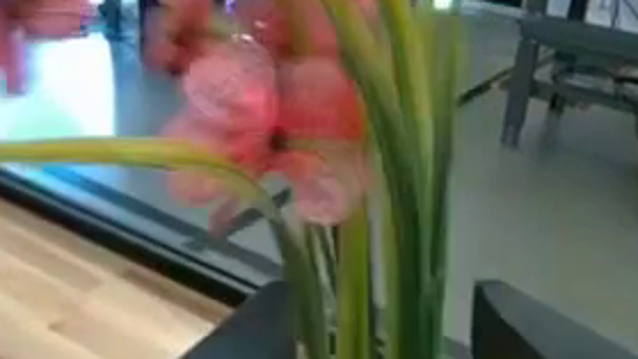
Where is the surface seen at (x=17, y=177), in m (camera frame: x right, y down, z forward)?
(-0.275, -0.002, 0.682)

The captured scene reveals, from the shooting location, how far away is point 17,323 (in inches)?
20.35

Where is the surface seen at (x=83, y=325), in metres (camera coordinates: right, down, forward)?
(-0.164, 0.102, 0.519)

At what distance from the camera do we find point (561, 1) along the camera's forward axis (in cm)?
310.8

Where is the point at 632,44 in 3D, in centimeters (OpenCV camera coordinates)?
(113.5, -48.8, 266.7)

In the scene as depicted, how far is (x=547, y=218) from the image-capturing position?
2.539m

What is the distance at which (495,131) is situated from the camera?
324.5cm

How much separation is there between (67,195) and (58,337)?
0.176 m

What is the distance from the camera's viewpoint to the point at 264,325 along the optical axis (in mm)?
87

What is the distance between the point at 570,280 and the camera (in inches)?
85.88

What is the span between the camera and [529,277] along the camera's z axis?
218.0 cm

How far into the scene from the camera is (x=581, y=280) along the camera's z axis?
218.5 centimetres

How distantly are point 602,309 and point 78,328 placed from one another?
1.832 m

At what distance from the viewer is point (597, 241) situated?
2.408m
